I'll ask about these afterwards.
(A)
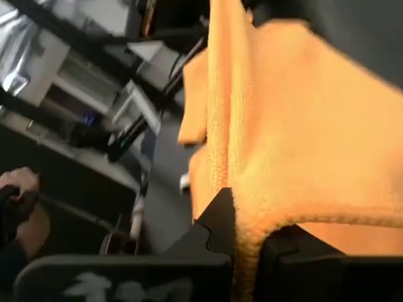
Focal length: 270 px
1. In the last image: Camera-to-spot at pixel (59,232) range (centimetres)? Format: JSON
{"result_cm": 231.0}
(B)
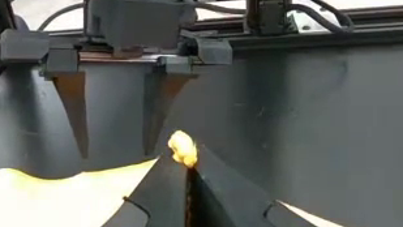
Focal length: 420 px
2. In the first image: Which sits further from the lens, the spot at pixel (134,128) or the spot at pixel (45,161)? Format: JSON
{"result": "spot at pixel (45,161)"}
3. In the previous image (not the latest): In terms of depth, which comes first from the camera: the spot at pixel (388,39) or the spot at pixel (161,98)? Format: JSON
{"result": "spot at pixel (388,39)"}
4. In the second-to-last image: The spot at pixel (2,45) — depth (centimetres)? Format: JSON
{"result_cm": 390.9}
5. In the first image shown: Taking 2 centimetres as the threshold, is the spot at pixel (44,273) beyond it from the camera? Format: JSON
{"result": true}
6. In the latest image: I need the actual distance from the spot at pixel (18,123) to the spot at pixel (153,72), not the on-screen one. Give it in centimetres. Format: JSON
{"result_cm": 19.2}
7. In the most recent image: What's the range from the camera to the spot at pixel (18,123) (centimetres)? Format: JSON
{"result_cm": 44.3}
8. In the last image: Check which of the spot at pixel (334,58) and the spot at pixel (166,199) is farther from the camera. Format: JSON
{"result": "spot at pixel (334,58)"}
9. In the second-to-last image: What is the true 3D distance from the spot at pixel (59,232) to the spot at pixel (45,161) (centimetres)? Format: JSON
{"result_cm": 69.9}
